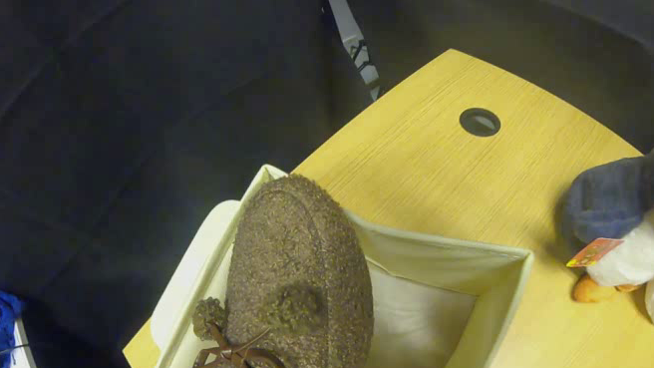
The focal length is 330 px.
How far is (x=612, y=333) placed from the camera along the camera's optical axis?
0.217m

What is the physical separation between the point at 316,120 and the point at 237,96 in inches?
10.22

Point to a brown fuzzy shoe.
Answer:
(292,296)

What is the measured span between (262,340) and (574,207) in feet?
0.985

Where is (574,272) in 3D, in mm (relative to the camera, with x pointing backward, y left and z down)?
(-272, -273, 93)

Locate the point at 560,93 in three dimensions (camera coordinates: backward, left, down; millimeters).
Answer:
(-417, -366, -199)

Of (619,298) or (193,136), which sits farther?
(193,136)

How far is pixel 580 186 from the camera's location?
253 mm

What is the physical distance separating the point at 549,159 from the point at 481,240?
6.69 inches

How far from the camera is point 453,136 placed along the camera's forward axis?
0.417 meters

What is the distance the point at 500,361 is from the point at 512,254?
19.6 centimetres

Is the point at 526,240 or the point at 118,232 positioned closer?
the point at 526,240

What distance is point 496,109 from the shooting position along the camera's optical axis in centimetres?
42.6

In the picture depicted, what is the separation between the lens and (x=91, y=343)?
82.2cm

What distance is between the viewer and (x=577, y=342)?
0.228m

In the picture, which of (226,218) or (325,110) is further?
(325,110)

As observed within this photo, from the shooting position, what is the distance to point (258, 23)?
0.611 m

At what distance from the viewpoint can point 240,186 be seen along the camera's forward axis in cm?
90.1

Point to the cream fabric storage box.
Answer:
(490, 305)
